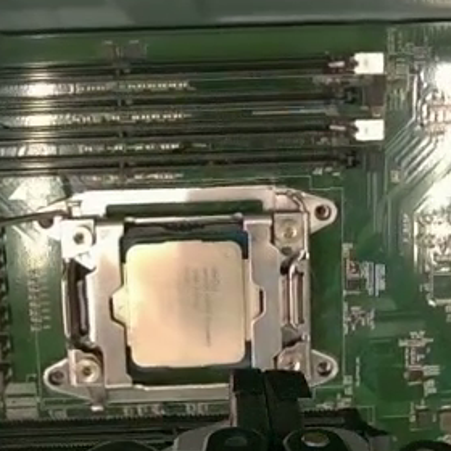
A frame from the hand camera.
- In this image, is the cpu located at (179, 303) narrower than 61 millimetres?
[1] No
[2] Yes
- 2
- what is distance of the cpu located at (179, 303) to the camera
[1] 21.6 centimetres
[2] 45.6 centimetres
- 1
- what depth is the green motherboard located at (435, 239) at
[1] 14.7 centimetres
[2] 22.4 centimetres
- 2
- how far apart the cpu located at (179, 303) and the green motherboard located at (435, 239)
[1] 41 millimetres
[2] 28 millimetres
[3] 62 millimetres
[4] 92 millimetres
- 4
